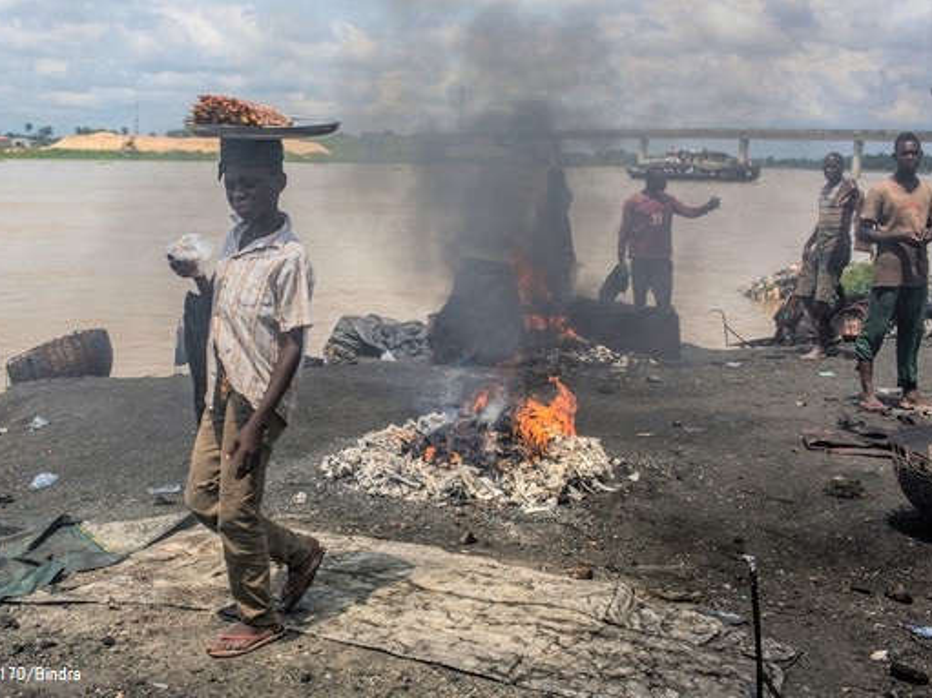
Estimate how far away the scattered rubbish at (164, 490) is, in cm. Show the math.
Endpoints: (147, 490), (181, 488)
Real span ~ 22.6 cm
Apparent span = sqrt((181 - 147)**2 + (490 - 488)**2) = 34 px
Focal length ~ 930 px
Depth = focal length * real span / apparent span = 930 * 22.6 / 34 = 618.2 cm
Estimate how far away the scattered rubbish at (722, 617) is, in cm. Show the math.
Endpoints: (697, 608), (748, 623)
Real span ~ 22.9 cm
Apparent span = sqrt((748 - 697)**2 + (623 - 608)**2) = 53 px
Depth = focal length * real span / apparent span = 930 * 22.9 / 53 = 401.8 cm
